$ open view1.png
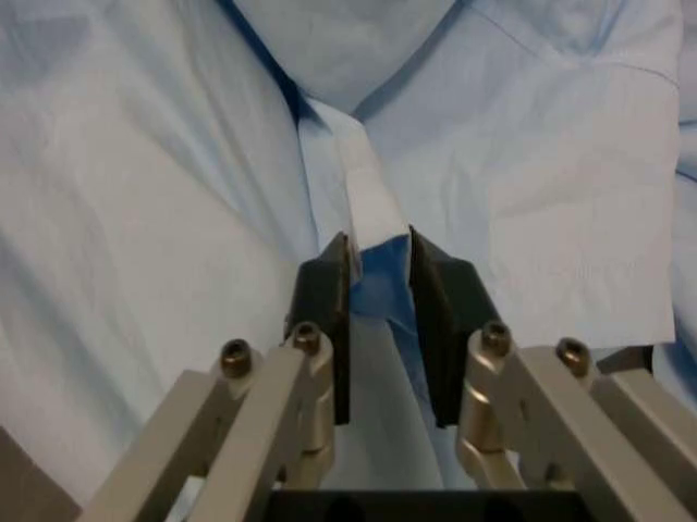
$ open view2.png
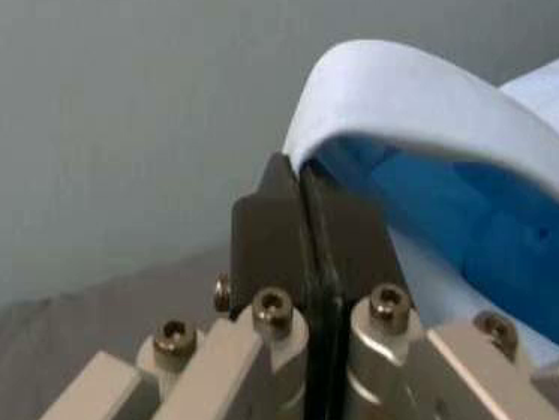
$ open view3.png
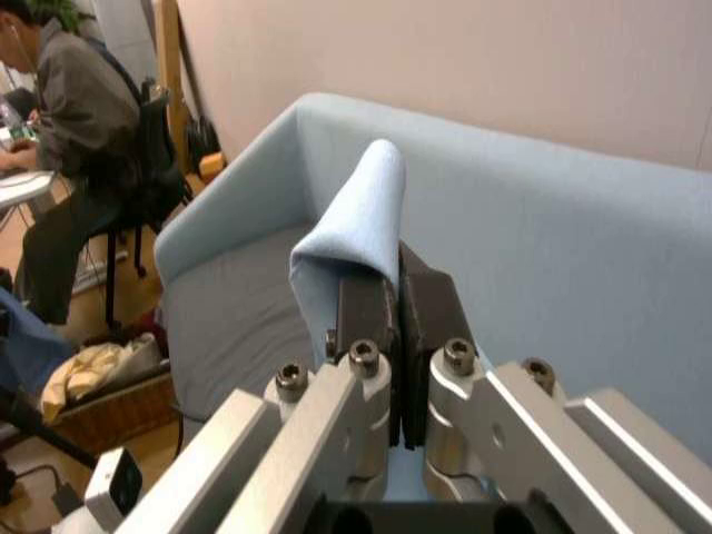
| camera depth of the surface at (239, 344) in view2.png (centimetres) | 8.2 |
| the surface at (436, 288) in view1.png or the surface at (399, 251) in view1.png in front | surface at (436, 288) in view1.png |
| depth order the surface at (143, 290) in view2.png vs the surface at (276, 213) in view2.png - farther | surface at (143, 290) in view2.png |
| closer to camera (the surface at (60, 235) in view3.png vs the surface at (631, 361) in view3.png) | surface at (631, 361) in view3.png |
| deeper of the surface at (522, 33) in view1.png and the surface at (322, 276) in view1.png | surface at (522, 33) in view1.png |
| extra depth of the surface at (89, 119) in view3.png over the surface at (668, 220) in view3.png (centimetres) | 99.8 |
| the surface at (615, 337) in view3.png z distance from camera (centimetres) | 54.1 |
